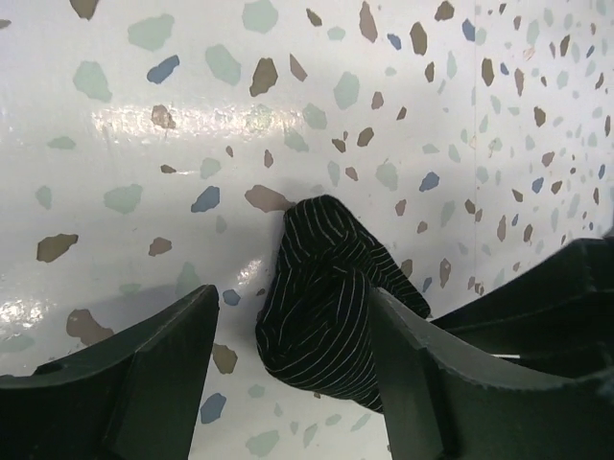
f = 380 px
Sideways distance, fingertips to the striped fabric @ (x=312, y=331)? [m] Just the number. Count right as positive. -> 0.008
